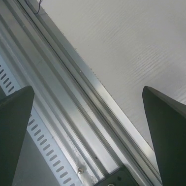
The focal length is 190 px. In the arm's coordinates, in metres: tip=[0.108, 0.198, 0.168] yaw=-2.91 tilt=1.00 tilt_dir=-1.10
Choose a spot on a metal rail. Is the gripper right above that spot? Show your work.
Metal rail: pixel (58, 68)
Going straight down, the gripper lands at: (122, 89)
Gap right in the image ≈ -0.114 m
Gap up in the image ≈ 0.036 m
Image right, in the arm's axes = (cos(yaw), sin(yaw)) = (cos(-2.91), sin(-2.91)) = (-0.973, -0.230)
Image up, in the arm's axes = (-sin(yaw), cos(yaw)) = (0.230, -0.973)
Move = gap right × image right + gap up × image up = -0.114 × (-0.973, -0.230) + 0.036 × (0.230, -0.973) = (0.119, -0.009) m
Target = tip + move = (0.108, 0.198) + (0.119, -0.009) = (0.227, 0.189) m
Distance to move = √(0.119² + (-0.009)²) = 0.119 m
Lined up (within 0.02 m)? 0.119 ≥ 0.02, so no
